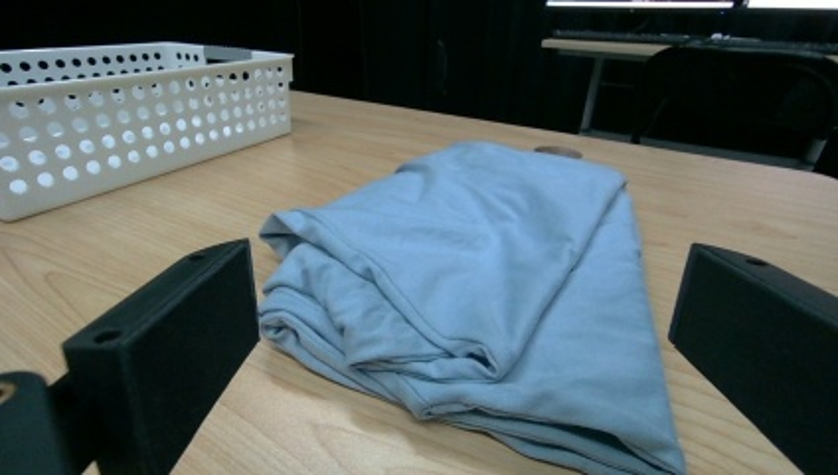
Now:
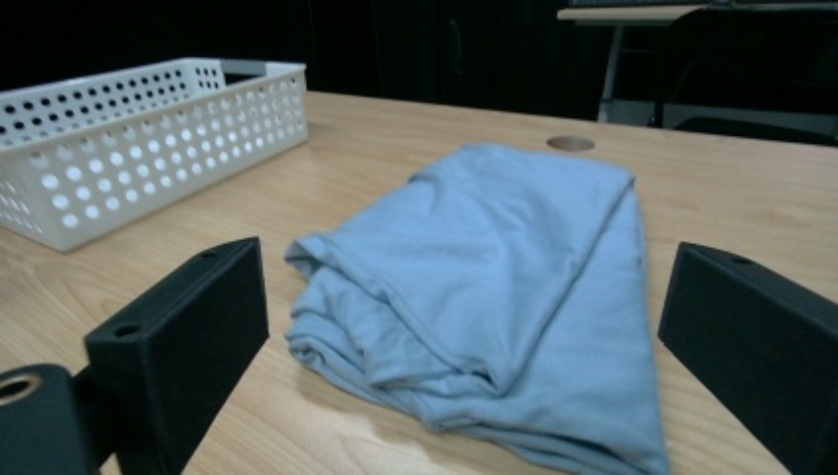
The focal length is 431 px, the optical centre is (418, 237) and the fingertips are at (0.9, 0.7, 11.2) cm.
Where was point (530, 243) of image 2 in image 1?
[524, 233]
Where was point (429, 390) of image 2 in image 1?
[417, 374]
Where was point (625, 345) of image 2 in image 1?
[629, 334]
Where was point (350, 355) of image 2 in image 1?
[329, 333]
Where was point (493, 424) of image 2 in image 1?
[489, 411]
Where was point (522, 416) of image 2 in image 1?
[523, 402]
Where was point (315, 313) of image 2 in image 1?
[291, 288]
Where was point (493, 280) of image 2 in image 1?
[486, 266]
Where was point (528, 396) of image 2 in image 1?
[529, 382]
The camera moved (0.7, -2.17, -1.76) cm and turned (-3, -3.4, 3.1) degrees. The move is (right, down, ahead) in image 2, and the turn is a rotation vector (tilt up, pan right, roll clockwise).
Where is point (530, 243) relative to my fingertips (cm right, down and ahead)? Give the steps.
In image 1: (524, 233)
Lens distortion: small
Corrected for the turn = (524, 233) rotated by (3, 3.4, -3.1) degrees = (551, 204)
Parallax in y = 204 - 243 = -39 px
Pixels from centre = 204 - 237 = -33 px
Depth = (focal length * move down - pixels from centre * move ahead) / parallax = (431 * (-2.17) - (-33) * (-1.76)) / (-39) = (-935.27 - 58.08) / (-39) = -993.35 / (-39) = 25.5 cm
Right of the camera = (x - centre x) * depth / focal length = (530 - 418) * 25.5 / 431 = 6.6 cm
Down from the camera = (y - centre y) * depth / focal length = (243 - 237) * 25.5 / 431 = 0.4 cm
From the fingertips = (right, down, depth) - fingertips = (6.6, 0.4, 25.5) - (0.9, 0.7, 11.2) = (5.7, -0.3, 14.3) cm
Would closing now pinch that exact spot? no
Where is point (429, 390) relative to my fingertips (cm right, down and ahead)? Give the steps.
In image 1: (417, 374)
Lens distortion: small
Corrected for the turn = (417, 374) rotated by (3, 3.4, -3.1) degrees = (449, 349)
Parallax in y = 349 - 390 = -41 px
Pixels from centre = 349 - 237 = 112 px
Depth = (focal length * move down - pixels from centre * move ahead) / parallax = (431 * (-2.17) - 112 * (-1.76)) / (-41) = (-935.27 - (-197.12)) / (-41) = -738.15 / (-41) = 18.0 cm
Right of the camera = (x - centre x) * depth / focal length = (429 - 418) * 18.0 / 431 = 0.5 cm
Down from the camera = (y - centre y) * depth / focal length = (390 - 237) * 18.0 / 431 = 6.4 cm
From the fingertips = (right, down, depth) - fingertips = (0.5, 6.4, 18.0) - (0.9, 0.7, 11.2) = (-0.4, 5.7, 6.8) cm
Would closing now pinch that exact spot? no
